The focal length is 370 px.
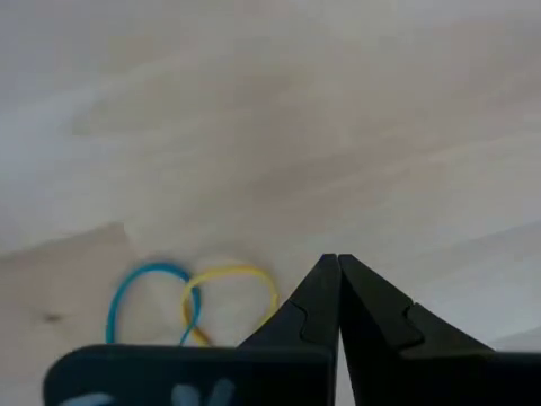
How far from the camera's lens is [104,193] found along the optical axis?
13.3 cm

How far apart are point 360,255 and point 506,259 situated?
6.1 centimetres

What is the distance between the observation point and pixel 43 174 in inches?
5.16

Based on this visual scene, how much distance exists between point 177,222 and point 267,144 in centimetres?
4.4

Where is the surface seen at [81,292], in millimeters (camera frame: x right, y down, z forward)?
(-72, 34, 143)

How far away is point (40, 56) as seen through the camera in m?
0.121

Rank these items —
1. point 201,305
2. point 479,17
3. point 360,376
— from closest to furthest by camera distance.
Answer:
point 360,376
point 479,17
point 201,305

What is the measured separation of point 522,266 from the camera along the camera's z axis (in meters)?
0.143

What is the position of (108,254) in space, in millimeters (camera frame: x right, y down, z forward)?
(-60, 19, 139)

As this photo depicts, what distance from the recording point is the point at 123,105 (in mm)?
125

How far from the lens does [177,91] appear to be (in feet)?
0.409

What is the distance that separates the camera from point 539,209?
137mm

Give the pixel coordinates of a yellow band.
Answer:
(229, 296)

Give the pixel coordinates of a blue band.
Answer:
(151, 303)

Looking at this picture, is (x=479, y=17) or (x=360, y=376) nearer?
(x=360, y=376)

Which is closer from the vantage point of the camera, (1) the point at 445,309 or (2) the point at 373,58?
(2) the point at 373,58

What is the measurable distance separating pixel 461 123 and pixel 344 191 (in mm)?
49

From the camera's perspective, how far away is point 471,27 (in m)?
0.120

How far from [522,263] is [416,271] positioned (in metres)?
0.045
